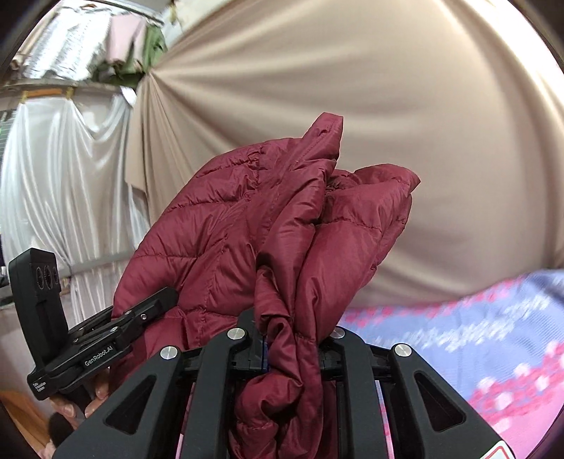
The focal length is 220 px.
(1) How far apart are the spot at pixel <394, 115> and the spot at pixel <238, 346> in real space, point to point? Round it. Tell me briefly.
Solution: Around 18in.
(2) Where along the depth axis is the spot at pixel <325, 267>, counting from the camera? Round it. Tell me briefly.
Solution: Looks like 3in.
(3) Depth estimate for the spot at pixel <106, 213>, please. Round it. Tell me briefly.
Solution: The camera is 23in from the spot at pixel <106, 213>.
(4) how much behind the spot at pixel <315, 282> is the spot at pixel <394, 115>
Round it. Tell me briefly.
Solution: The spot at pixel <394, 115> sits 10in further back.
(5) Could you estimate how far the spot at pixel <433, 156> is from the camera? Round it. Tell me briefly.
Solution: Roughly 13in from the viewpoint.
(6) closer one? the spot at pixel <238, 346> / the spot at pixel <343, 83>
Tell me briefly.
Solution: The spot at pixel <238, 346> is closest.
